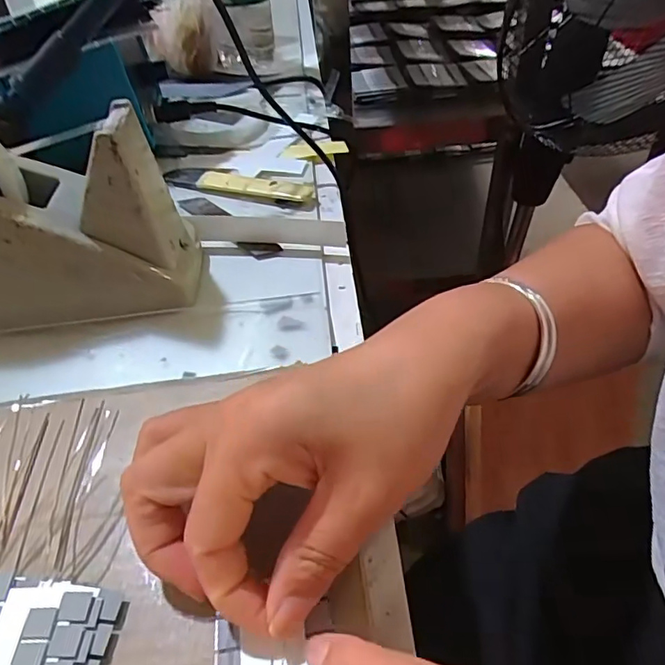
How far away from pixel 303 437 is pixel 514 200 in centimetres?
63.6

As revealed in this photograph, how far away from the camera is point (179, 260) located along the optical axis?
305mm

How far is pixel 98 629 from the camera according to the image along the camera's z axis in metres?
0.180

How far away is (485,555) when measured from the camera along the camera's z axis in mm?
362

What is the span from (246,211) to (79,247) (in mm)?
140

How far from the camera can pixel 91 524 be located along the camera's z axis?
0.209m

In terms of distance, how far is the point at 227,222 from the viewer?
13.36 inches

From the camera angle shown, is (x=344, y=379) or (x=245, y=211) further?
(x=245, y=211)

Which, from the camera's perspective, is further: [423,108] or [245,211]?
[423,108]

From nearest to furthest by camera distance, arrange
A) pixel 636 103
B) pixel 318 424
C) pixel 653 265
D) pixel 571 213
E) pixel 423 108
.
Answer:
pixel 318 424, pixel 653 265, pixel 636 103, pixel 423 108, pixel 571 213

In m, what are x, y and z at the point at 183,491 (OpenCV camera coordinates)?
(-0.052, 0.055, 0.180)

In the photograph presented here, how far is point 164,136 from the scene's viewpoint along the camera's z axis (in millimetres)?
460

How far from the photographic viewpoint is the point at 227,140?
18.08 inches

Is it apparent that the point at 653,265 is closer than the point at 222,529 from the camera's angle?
No

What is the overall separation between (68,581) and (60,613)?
0.012 meters

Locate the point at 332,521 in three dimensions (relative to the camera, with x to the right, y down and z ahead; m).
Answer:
(0.000, 0.060, 0.164)

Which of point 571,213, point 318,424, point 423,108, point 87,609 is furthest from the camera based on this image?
point 571,213

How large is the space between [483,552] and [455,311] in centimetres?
23.6

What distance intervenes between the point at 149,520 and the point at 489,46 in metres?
0.875

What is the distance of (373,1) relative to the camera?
0.995m

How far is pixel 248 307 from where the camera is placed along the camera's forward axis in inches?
11.78

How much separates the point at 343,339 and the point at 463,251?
64.0cm

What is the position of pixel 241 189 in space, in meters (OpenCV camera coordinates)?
(-0.069, -0.108, 0.392)
